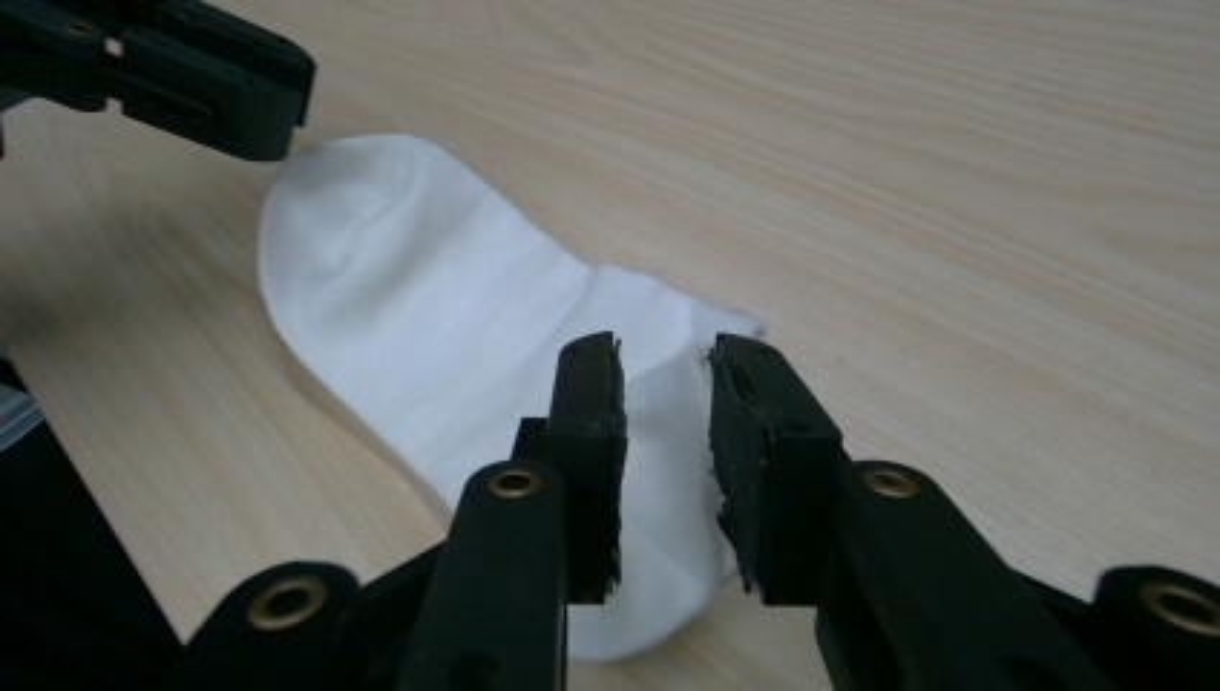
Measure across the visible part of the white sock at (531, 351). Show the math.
Actual size ~ 8.2 cm
Edges: (409, 464), (621, 269)
Size in the image = sqrt((621 - 409)**2 + (464 - 269)**2) = 288 px
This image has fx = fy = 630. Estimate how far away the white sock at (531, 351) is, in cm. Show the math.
Depth = focal length * actual size / size in the image = 630 * 8.2 / 288 = 17.9 cm
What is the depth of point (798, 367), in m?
0.172
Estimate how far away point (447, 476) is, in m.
0.165
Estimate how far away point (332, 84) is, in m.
0.294
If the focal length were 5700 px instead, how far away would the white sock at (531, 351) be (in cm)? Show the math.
Depth = focal length * actual size / size in the image = 5700 * 8.2 / 288 = 162.3 cm
